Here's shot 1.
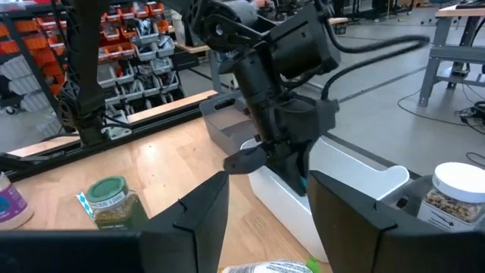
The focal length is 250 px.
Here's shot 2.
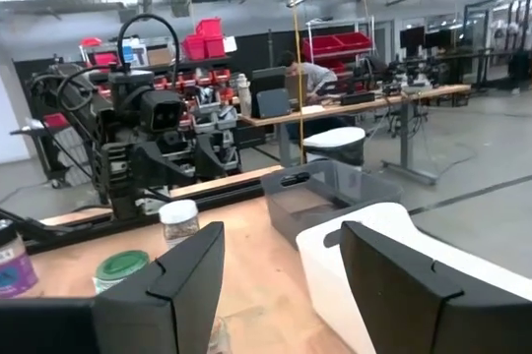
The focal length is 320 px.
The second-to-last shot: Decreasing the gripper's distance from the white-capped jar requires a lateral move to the right.
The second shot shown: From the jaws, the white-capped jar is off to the left as seen in the photo.
